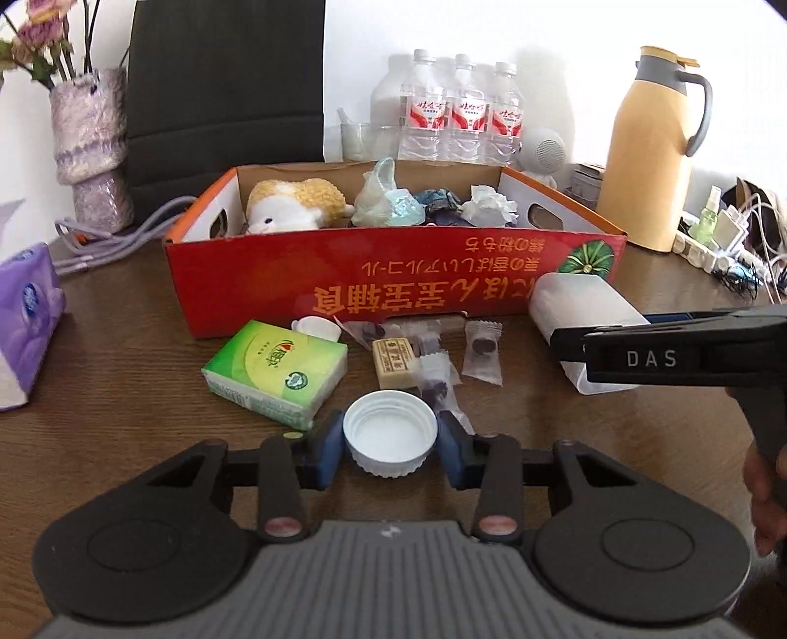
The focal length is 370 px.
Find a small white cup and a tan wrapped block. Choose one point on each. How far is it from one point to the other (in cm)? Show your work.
Small white cup: pixel (315, 328), depth ≈ 21.5 cm
Tan wrapped block: pixel (394, 362), depth ≈ 19.8 cm
Offset across the image ≈ 5.0 cm
Depth offset = 21.5 - 19.8 = 1.7 cm
Total distance = √(offset across the image² + depth offset²) = √(5.0² + 1.7²) = 5.3 cm
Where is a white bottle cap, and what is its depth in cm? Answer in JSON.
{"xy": [390, 435], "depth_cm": 14.3}
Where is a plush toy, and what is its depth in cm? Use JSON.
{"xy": [290, 203], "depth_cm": 30.6}
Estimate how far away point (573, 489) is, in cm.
6.8
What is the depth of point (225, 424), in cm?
16.8
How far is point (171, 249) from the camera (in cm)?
17.5
